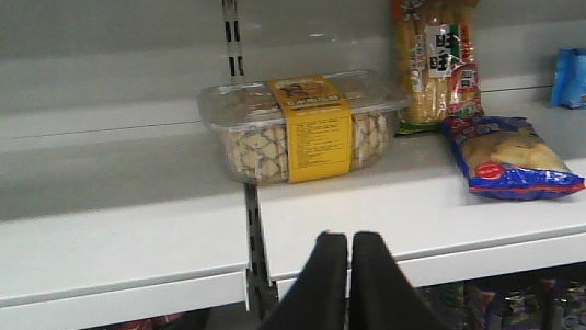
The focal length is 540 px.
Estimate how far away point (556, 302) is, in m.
0.701
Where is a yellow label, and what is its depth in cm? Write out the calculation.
Position in the image: (314, 109)
Edges: (287, 131), (349, 117)
Apparent span = sqrt((349 - 287)^2 + (131 - 117)^2) = 64 px
Actual span: about 7.1 cm
Depth = focal length * actual span / apparent span = 540 * 7.1 / 64 = 59.9 cm
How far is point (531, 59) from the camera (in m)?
0.876
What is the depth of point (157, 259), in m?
0.511
